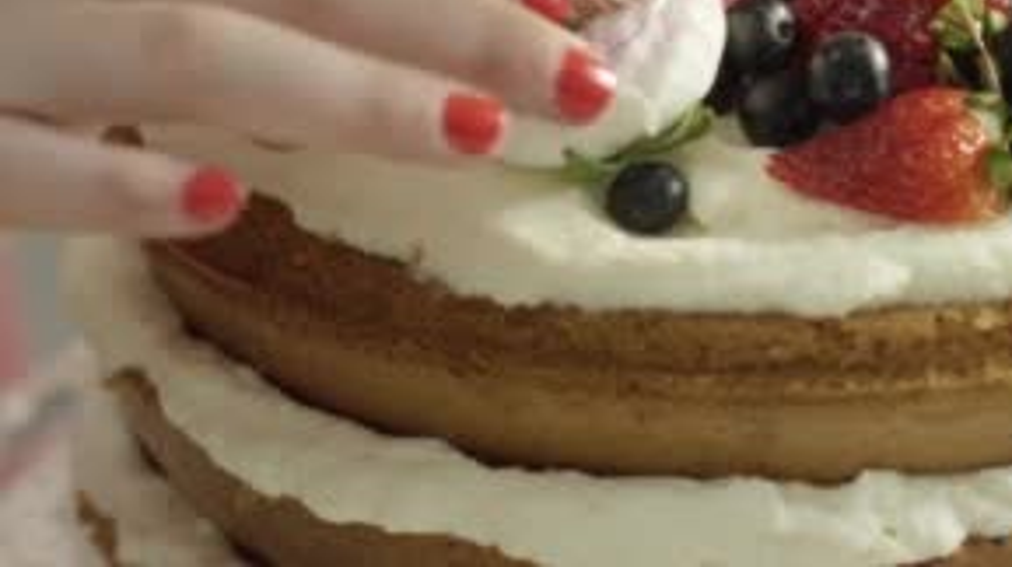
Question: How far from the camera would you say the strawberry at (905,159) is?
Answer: 0.728 m.

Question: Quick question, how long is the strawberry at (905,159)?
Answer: 0.037 m.

